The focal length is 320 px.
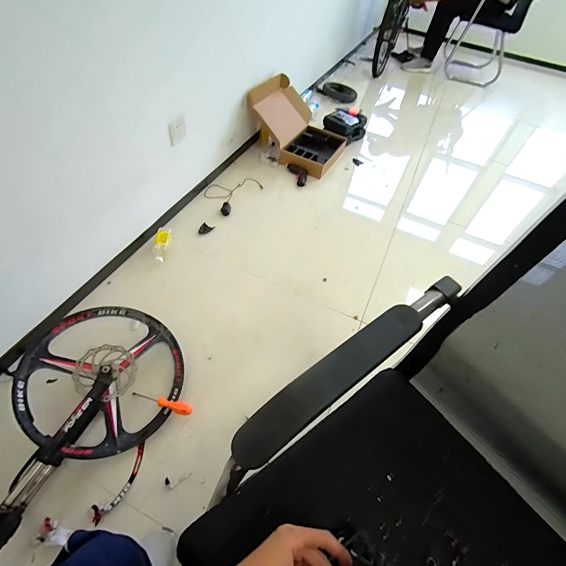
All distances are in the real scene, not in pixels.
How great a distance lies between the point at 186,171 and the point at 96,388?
97.0 cm

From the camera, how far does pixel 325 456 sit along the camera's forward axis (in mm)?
490

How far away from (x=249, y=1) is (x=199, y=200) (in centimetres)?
83.9

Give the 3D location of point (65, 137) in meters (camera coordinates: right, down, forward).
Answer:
(-0.569, -0.380, 0.838)

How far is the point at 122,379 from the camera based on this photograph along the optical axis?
91.3 cm

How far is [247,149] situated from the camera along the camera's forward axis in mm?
1812

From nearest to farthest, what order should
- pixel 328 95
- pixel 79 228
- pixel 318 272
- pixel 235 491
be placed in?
1. pixel 235 491
2. pixel 79 228
3. pixel 318 272
4. pixel 328 95

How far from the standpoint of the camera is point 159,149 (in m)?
1.22

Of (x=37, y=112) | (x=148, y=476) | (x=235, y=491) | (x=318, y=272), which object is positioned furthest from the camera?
(x=318, y=272)

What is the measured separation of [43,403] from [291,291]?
0.86 metres

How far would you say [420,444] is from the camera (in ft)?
1.69

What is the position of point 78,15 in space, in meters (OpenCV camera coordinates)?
(-0.424, -0.554, 0.663)

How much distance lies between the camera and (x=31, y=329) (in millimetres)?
982

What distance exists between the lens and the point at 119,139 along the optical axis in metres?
1.03

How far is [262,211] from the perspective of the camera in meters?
1.52

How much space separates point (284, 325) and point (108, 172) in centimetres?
78.0

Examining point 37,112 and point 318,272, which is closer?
point 37,112

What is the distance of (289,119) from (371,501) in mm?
1816

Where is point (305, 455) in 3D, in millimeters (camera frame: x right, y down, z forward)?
(34, 263, 487)

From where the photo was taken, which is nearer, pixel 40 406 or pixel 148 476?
pixel 148 476

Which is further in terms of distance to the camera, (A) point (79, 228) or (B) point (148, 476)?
(A) point (79, 228)

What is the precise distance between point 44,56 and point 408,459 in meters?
0.99

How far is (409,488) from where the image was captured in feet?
1.57
